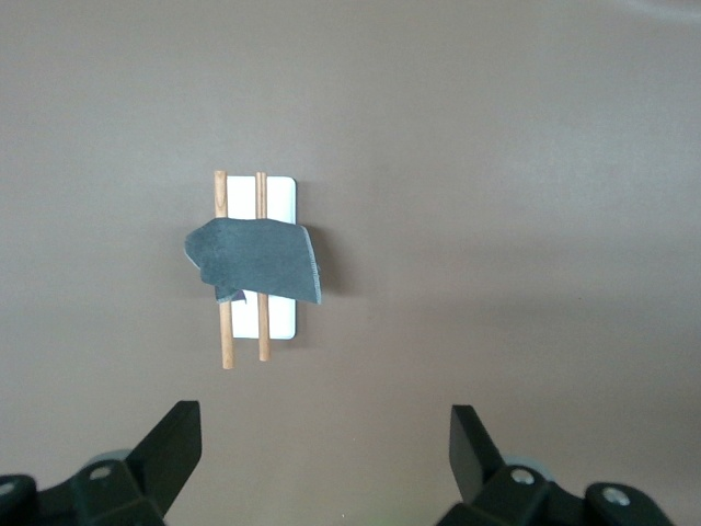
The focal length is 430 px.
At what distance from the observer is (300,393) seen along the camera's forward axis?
664 millimetres

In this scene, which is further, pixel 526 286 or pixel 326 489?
pixel 326 489

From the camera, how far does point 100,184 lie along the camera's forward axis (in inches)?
24.63

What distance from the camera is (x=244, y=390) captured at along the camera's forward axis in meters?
0.667

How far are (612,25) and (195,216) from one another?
64.2 cm

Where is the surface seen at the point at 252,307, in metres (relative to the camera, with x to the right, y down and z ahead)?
(-0.153, 0.060, 0.641)

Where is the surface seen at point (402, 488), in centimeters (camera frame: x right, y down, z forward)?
(7.8, 35.6, 68.1)

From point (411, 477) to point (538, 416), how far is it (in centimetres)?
22.2

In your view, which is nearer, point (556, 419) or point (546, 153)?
point (546, 153)

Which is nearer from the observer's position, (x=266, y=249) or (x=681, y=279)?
(x=266, y=249)

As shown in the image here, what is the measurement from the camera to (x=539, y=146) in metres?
0.599

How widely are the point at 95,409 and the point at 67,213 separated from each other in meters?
0.314

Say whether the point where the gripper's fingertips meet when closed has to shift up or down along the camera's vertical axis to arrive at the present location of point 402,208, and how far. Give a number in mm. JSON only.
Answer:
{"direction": "up", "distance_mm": 148}

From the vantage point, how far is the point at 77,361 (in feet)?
2.187

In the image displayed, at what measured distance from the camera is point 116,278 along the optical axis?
25.44 inches

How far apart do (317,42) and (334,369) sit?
477 millimetres

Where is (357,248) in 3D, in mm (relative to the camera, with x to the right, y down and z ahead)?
(5, -29, 628)

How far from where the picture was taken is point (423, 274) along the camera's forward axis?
631 millimetres

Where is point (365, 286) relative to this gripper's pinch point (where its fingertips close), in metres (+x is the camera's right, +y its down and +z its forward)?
(0.027, -0.034, 0.472)

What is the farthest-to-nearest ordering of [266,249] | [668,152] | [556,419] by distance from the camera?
1. [556,419]
2. [668,152]
3. [266,249]

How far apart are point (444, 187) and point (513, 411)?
1.183 feet

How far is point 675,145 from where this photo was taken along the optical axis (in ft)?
1.941

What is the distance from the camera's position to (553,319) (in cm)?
63.3

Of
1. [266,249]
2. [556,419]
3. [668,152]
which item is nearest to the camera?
[266,249]

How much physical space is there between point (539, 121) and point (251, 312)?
50.1 centimetres

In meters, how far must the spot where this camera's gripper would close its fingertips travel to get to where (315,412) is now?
0.532

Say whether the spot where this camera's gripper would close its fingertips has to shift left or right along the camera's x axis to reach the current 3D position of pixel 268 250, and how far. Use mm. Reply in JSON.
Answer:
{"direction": "left", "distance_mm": 92}
